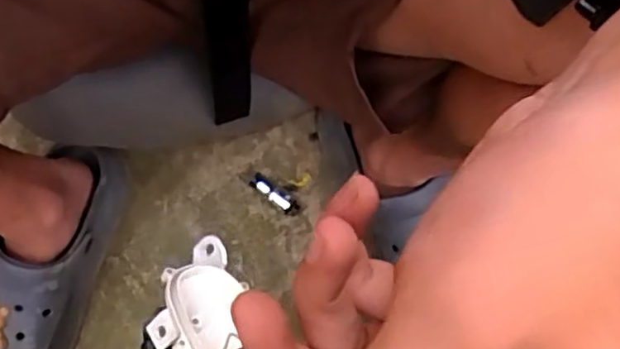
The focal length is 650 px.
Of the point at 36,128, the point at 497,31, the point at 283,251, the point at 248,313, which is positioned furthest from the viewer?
the point at 283,251

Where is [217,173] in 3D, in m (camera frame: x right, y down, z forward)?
(-0.094, -0.001, 0.660)

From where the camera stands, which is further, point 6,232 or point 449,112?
point 6,232

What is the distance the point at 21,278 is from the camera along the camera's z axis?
0.542 m

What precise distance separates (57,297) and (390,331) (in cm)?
49.4

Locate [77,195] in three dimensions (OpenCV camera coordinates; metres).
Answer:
(-0.214, 0.019, 0.591)

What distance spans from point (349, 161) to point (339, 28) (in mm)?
256

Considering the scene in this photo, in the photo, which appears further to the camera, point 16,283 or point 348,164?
point 348,164

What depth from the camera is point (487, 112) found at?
36.3 centimetres

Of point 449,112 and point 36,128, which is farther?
point 36,128

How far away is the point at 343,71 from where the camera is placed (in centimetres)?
41.2

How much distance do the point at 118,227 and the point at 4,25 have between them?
300mm

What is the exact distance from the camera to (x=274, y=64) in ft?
1.580

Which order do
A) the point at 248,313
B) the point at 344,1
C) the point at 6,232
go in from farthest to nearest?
the point at 6,232, the point at 344,1, the point at 248,313

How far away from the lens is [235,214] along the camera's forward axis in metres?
0.649

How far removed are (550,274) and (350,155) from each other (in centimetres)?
51.5

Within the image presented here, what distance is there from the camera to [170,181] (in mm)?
658

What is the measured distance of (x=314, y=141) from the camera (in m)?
0.672

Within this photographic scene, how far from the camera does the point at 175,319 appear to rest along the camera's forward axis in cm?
31.1

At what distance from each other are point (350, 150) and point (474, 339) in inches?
20.34

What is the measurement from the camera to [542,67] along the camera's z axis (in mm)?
297

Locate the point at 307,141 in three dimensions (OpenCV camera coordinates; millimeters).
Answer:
(-2, -33, 673)

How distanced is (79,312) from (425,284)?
1.800 ft
